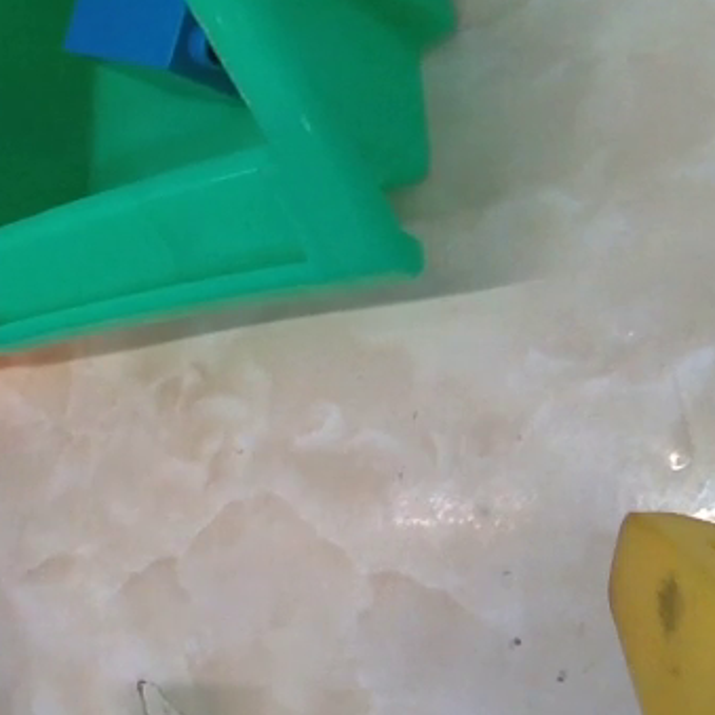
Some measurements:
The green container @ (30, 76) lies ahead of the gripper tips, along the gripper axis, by 0.145 metres.
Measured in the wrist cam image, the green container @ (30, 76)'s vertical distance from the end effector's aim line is 0.018 metres up.
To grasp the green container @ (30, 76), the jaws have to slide left.
